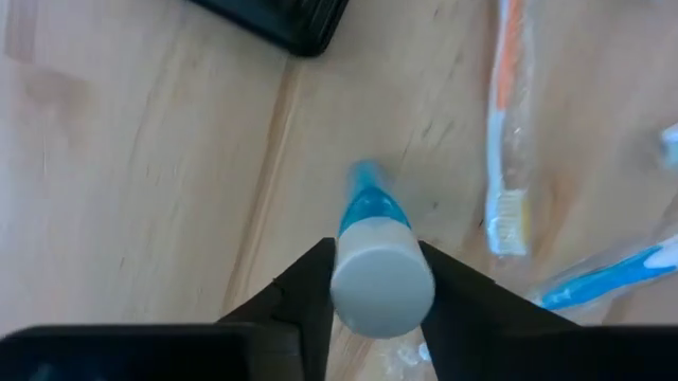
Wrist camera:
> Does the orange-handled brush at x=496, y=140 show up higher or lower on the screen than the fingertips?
higher
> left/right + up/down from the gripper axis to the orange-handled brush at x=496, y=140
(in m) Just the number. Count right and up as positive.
(0.056, 0.027)
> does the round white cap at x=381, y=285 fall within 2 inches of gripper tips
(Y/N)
Y
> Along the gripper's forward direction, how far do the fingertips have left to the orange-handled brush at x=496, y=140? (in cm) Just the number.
5.0
